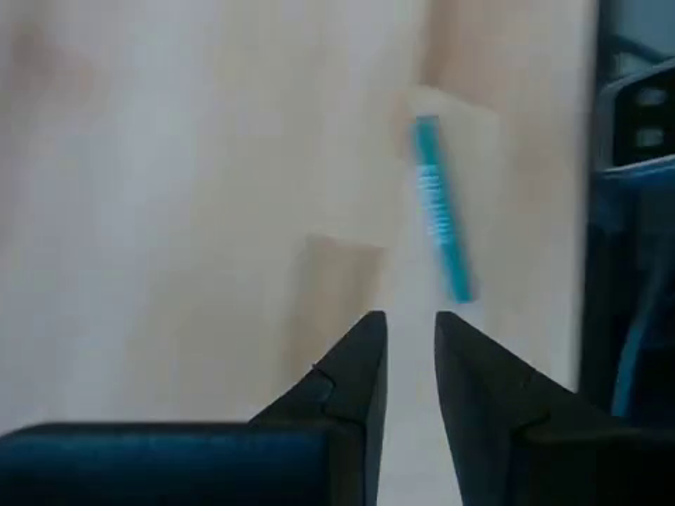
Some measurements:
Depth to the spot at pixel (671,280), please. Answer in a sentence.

It's about 21.8 cm away.

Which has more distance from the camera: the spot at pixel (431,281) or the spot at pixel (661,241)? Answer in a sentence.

I'd go with the spot at pixel (661,241).

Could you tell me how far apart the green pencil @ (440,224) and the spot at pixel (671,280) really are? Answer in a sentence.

I'd say 13.7 cm.

